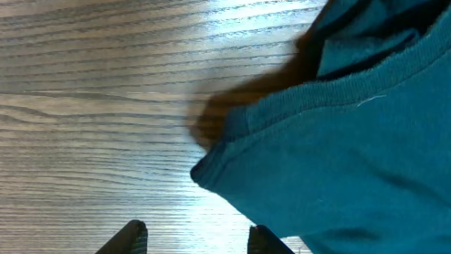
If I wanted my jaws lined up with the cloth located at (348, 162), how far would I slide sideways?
8.7 centimetres right.
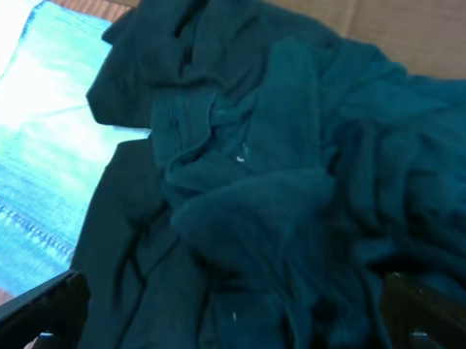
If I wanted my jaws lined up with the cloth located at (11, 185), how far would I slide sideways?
17.4 centimetres left.
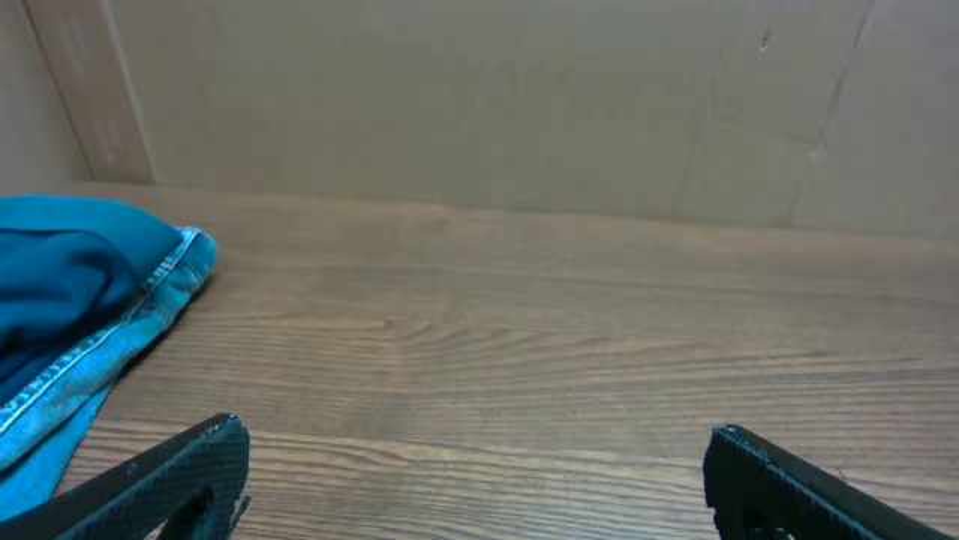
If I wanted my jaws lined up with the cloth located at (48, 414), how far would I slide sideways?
24.2 centimetres left.
